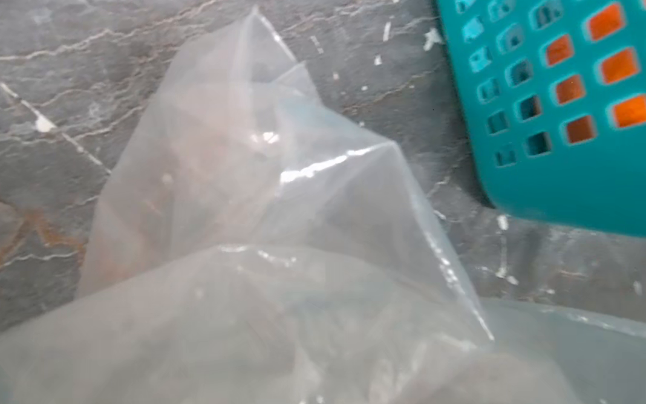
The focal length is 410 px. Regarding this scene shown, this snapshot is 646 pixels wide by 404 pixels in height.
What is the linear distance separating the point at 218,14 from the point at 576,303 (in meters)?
0.17

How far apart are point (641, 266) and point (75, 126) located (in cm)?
23.4

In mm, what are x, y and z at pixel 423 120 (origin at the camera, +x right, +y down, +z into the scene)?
(36, -28, 152)

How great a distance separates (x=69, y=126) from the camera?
97mm

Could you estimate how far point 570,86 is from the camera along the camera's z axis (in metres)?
0.12

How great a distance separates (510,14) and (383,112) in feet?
0.16

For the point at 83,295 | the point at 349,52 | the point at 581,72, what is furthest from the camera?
the point at 349,52

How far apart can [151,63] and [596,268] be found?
18.9 cm

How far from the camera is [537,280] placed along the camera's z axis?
0.544ft

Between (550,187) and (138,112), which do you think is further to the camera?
(550,187)

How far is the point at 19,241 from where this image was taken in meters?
0.09

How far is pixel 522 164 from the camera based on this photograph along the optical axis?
0.14 m

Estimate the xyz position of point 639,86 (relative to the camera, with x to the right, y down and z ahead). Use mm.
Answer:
(76, -27, 105)

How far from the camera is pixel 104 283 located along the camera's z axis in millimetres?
95

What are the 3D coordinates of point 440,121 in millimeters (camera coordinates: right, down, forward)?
(43, -29, 156)

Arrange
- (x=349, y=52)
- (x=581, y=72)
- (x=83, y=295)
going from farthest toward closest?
(x=349, y=52) → (x=581, y=72) → (x=83, y=295)

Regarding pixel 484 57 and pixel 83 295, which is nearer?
pixel 83 295

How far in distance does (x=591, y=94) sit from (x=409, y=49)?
62 mm

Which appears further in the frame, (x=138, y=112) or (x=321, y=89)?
(x=321, y=89)

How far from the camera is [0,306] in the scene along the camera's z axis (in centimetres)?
8.5

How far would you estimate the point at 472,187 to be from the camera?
0.518 feet

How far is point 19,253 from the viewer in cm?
8.9
